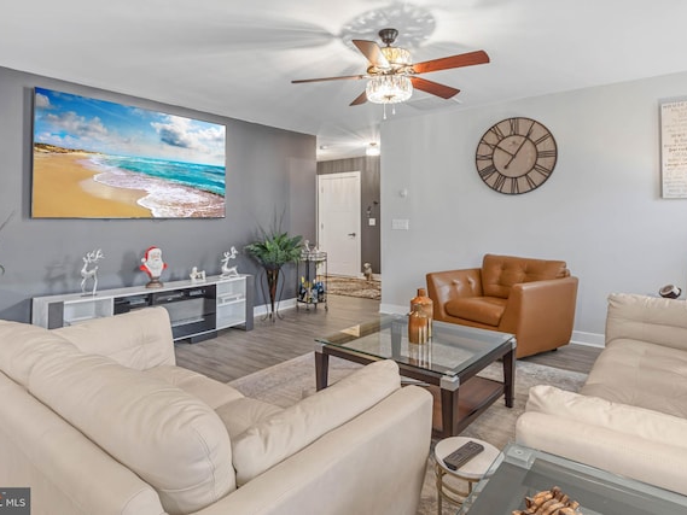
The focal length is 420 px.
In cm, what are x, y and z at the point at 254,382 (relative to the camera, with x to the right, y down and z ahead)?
(-65, 92, 305)

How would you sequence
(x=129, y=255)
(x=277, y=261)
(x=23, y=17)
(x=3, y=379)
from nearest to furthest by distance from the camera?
(x=3, y=379) → (x=23, y=17) → (x=129, y=255) → (x=277, y=261)

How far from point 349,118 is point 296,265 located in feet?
6.84

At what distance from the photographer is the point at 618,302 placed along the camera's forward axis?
2.72 metres

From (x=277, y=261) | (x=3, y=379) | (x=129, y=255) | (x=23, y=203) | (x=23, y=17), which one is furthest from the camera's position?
(x=277, y=261)

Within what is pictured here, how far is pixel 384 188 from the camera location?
18.0ft

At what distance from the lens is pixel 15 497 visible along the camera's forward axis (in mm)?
1084

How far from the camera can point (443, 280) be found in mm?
4053

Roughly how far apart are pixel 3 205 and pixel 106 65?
1.40 m

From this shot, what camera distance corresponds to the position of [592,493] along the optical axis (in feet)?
3.30

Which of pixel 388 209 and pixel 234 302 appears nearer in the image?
pixel 234 302

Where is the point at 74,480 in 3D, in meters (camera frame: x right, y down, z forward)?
(-0.53, 0.44, 0.81)

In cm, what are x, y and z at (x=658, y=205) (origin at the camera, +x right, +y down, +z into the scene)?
(278, -46, 378)

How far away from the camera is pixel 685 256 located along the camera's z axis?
146 inches

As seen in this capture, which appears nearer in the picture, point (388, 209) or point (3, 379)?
point (3, 379)

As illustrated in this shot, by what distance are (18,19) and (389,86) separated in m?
2.34

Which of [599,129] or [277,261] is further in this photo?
[277,261]

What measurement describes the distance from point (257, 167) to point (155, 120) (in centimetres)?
141

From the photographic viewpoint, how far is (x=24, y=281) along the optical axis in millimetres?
3444

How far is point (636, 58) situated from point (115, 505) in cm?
425

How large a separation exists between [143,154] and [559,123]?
4.13 metres

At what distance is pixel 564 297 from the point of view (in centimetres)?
366

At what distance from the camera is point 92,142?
12.2 feet
